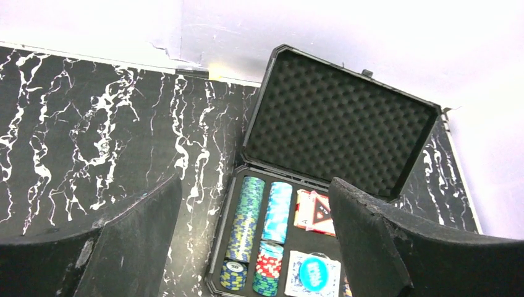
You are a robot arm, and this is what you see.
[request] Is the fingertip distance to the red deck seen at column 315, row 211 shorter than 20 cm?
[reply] no
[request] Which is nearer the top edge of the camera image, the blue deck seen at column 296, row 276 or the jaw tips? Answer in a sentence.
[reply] The jaw tips are nearer the top of the camera image than the blue deck seen at column 296, row 276.
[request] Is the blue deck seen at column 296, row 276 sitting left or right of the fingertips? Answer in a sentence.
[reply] To bring the tool in line with the blue deck seen at column 296, row 276, nudge it right.
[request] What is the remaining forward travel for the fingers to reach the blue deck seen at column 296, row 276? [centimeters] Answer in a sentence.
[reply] The along-axis distance from the fingertips to the blue deck seen at column 296, row 276 works out to 3.4 cm.
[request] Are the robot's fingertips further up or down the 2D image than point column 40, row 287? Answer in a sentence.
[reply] In the 2D image, the robot's fingertips appear further up.
